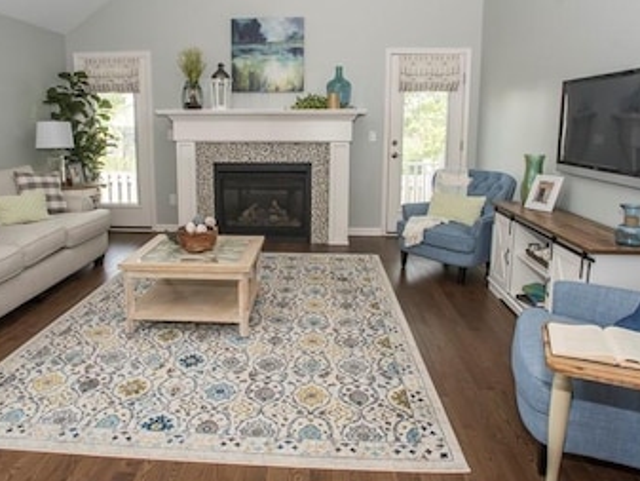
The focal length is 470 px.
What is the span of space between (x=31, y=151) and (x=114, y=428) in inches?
158

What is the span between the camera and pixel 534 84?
4.04 m

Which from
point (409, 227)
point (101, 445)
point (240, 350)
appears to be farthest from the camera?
point (409, 227)

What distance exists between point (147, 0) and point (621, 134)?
15.6ft

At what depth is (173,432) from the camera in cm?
212

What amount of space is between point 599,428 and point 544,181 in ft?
7.00

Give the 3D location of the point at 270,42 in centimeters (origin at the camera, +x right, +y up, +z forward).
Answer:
(-58, 224, 504)

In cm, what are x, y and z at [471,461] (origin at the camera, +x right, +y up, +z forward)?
(59, -87, 207)

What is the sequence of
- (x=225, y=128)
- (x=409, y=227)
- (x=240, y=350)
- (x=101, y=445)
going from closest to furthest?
1. (x=101, y=445)
2. (x=240, y=350)
3. (x=409, y=227)
4. (x=225, y=128)

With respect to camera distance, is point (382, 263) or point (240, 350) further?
point (382, 263)

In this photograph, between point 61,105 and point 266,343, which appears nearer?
point 266,343

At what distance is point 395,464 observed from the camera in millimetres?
2008

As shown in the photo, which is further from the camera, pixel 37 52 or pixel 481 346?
pixel 37 52

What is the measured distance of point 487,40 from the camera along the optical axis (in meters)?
5.03

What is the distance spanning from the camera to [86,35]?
200 inches

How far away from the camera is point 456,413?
93.8 inches

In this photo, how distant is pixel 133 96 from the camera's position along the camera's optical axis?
17.3 ft

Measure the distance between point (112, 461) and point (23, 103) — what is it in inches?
166

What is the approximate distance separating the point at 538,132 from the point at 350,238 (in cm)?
226

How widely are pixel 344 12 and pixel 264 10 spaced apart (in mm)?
894

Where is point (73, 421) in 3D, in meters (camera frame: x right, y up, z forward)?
(-1.14, -0.81, 2.16)

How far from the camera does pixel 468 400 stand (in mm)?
2494

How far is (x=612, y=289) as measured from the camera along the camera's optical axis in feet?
7.41
